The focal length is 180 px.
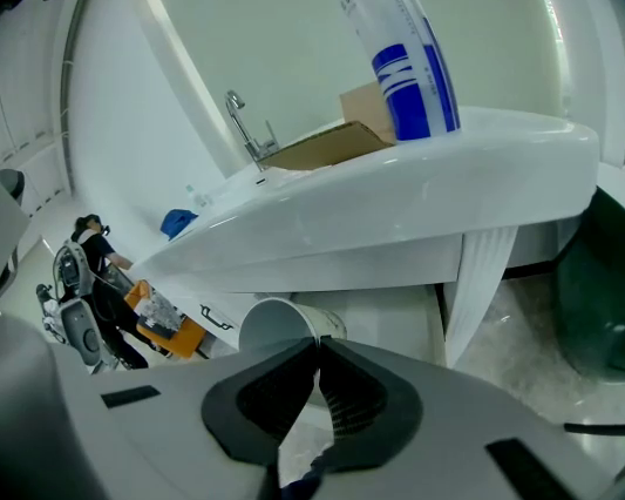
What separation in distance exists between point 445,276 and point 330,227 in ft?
0.451

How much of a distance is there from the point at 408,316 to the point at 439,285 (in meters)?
0.075

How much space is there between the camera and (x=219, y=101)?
0.637 meters

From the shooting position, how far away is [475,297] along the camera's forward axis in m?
0.154

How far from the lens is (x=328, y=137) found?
0.116 m

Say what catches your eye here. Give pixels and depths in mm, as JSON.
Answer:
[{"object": "handle", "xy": [216, 318], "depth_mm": 513}]

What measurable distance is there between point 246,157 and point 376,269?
0.895 m

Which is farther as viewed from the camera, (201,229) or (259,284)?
(259,284)

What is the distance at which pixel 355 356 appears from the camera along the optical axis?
0.079m

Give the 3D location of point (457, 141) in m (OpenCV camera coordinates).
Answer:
(0.065, -0.050, 0.059)

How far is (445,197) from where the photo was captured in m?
0.071

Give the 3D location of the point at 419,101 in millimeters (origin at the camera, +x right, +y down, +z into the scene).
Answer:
(77, -110, 95)

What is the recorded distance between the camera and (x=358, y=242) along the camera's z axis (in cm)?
10.4

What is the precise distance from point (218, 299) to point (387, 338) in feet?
1.227

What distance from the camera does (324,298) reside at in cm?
38.6

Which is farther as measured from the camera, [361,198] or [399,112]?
[399,112]

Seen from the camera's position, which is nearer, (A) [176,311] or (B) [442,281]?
(B) [442,281]

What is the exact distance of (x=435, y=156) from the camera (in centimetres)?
6.2
